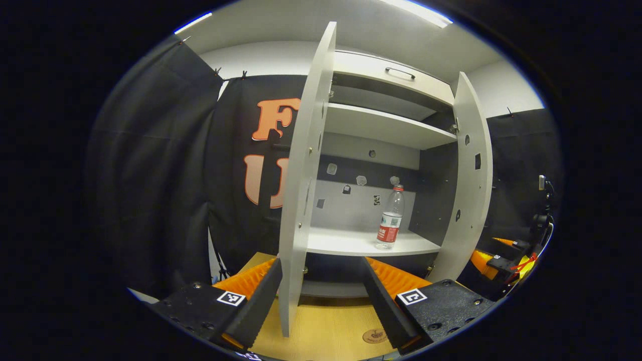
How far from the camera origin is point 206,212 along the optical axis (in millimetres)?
780

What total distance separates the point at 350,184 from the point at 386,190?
0.169 meters

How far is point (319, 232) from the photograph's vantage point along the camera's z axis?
537 millimetres

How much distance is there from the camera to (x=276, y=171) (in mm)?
856

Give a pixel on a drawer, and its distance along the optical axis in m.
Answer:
[391, 72], 0.374 m

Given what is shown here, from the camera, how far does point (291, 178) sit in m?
0.145

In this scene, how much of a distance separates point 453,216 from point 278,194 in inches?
32.35

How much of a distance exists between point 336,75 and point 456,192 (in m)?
0.579

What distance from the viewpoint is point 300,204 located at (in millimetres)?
164

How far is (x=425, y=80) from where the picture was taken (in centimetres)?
36.9

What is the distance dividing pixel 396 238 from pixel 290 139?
0.761 meters

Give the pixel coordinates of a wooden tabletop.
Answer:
(331, 325)

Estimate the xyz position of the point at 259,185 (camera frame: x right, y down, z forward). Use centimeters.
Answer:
(-34.9, 2.1, 85.9)

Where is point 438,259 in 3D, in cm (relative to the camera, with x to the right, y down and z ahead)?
(39.1, 29.2, 36.2)

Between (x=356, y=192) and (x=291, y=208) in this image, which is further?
(x=356, y=192)

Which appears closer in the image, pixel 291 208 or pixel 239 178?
pixel 291 208

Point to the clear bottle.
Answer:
(390, 220)

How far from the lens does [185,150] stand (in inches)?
24.90

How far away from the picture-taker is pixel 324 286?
422mm

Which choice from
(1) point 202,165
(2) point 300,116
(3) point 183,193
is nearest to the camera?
(2) point 300,116
